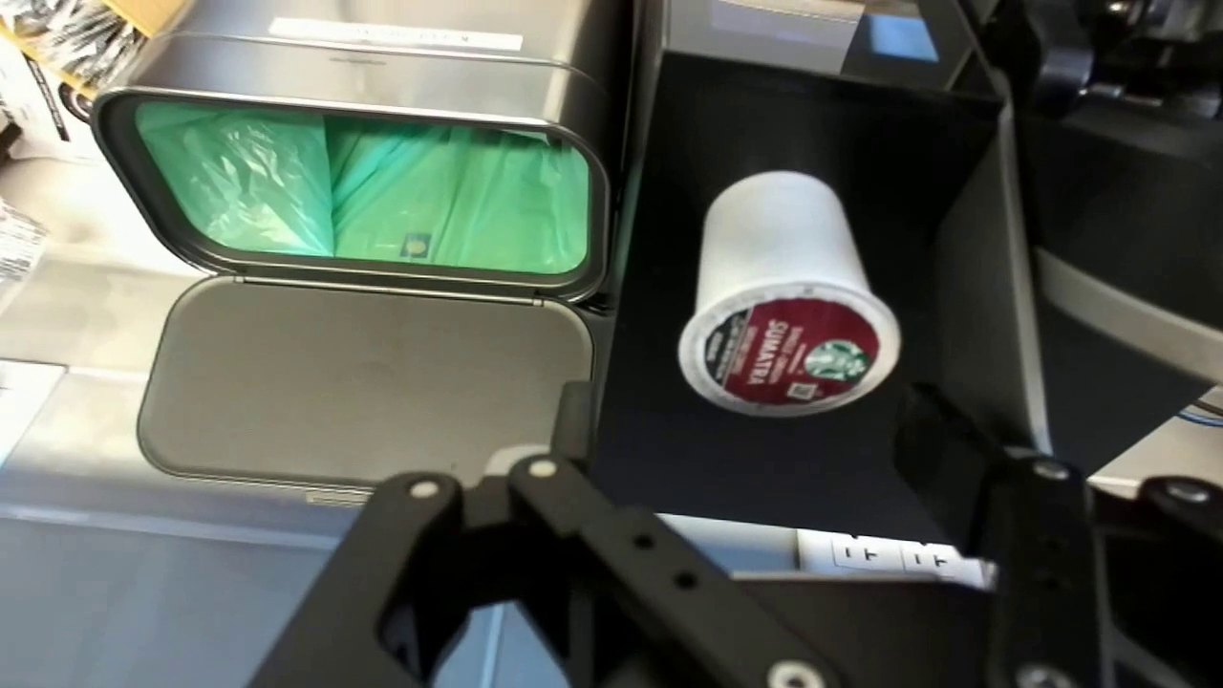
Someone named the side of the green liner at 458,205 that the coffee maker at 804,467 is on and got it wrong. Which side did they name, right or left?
Left.
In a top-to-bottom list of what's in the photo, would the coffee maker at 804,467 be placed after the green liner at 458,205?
Yes.
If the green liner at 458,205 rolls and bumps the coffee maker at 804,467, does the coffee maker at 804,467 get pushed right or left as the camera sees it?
Right.
